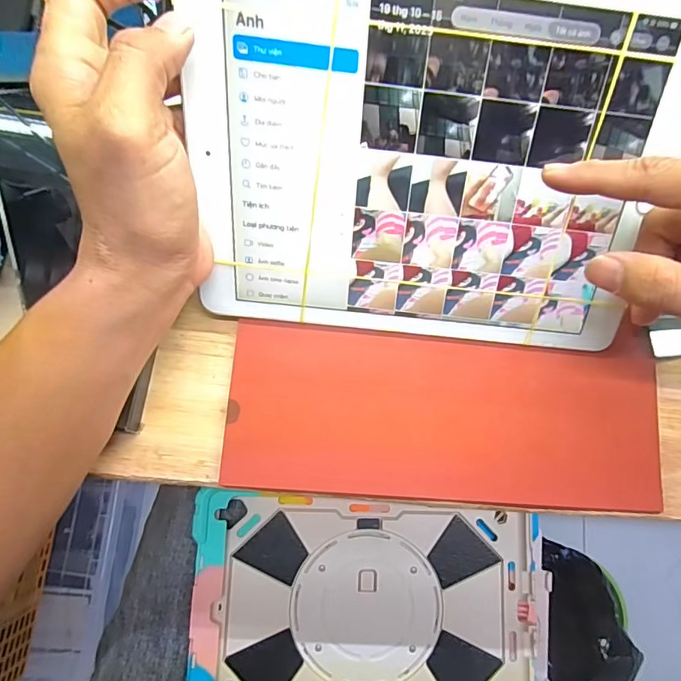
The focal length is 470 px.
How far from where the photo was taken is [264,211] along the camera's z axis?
247 millimetres

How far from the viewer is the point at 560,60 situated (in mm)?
206

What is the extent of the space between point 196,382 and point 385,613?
8.89 inches

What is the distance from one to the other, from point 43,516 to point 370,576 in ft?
0.73

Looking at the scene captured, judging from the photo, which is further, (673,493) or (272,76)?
(673,493)

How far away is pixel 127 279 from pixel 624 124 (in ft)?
0.77

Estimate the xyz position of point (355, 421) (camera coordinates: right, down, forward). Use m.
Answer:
(0.010, 0.047, 0.266)

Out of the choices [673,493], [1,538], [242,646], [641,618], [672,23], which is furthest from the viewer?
[641,618]

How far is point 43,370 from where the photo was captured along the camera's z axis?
0.674 feet

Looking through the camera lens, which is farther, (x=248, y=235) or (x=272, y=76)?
(x=248, y=235)

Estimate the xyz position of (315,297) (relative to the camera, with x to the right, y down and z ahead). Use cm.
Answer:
(-1.3, -2.3, 26.3)

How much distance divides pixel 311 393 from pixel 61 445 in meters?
0.12

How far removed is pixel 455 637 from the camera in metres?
0.33

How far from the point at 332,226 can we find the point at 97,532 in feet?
2.52

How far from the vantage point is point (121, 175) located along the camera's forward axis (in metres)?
0.19

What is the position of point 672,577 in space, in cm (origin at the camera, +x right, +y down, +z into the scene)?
(66.8, 47.7, 85.8)

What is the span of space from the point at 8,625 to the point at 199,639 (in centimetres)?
51.7

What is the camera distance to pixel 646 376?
264 mm

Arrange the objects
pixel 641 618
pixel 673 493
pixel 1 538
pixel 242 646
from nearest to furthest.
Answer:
pixel 1 538 < pixel 673 493 < pixel 242 646 < pixel 641 618

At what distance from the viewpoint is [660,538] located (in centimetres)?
88.6

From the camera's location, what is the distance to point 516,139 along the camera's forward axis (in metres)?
0.22

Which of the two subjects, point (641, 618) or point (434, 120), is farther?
point (641, 618)

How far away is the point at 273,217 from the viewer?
24.8 cm
